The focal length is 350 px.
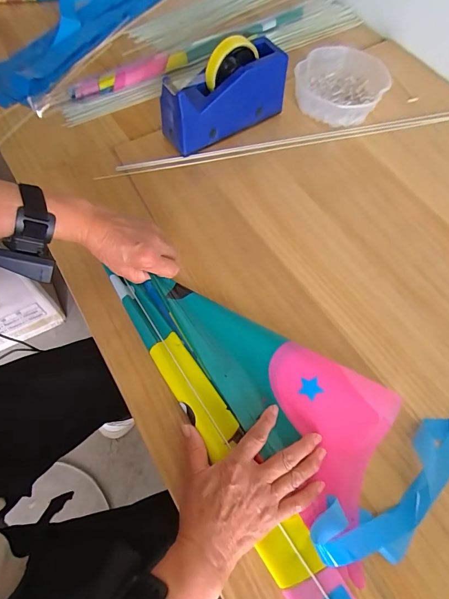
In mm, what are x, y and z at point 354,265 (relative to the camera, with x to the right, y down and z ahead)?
(183, -47, 503)

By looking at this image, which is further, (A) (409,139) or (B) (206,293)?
(A) (409,139)

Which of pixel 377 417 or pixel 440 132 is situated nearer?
pixel 377 417

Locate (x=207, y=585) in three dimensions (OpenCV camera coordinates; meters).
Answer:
(-0.014, 0.237, 0.280)

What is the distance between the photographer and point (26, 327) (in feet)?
3.173

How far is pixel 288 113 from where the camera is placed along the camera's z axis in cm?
64.7

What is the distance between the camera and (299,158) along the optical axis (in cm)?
60.0

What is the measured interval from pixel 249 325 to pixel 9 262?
28.1 centimetres

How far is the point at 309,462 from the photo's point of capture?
0.364 m

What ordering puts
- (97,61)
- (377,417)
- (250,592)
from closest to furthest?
1. (250,592)
2. (377,417)
3. (97,61)

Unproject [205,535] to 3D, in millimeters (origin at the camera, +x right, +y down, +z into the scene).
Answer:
(-17, 207, 300)

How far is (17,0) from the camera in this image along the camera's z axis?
837 millimetres

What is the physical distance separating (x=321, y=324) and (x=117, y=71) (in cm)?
59.2

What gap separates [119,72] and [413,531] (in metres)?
0.816

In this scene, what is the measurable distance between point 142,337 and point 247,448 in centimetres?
17.7

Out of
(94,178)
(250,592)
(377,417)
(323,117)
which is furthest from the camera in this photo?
(323,117)

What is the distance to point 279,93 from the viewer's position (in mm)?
603

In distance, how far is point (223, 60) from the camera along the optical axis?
54.3 centimetres

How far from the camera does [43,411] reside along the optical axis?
424mm

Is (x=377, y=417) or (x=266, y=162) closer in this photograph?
(x=377, y=417)

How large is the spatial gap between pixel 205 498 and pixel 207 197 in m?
0.402

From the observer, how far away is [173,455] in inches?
14.65

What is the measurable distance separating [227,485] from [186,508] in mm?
43
